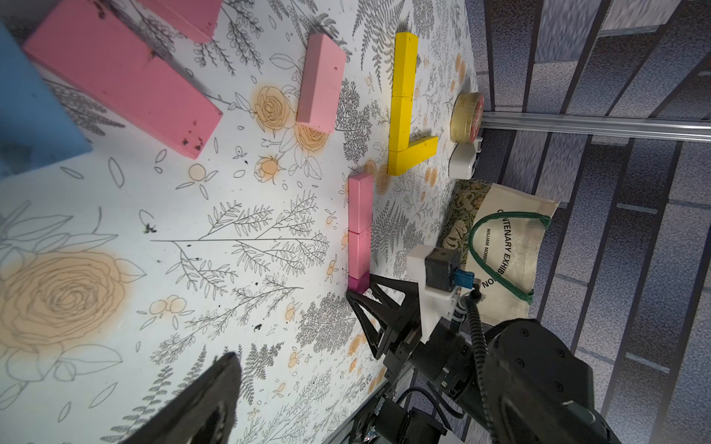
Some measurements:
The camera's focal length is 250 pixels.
**How far away does the pink brick at (361, 181) sit from the point where this was shot (cm)? No need to be exact. Number only.**
26

**How far must the fingertips go to be at the pink block at (82, 43) (cm)? No need to be exact. Number only.**
15

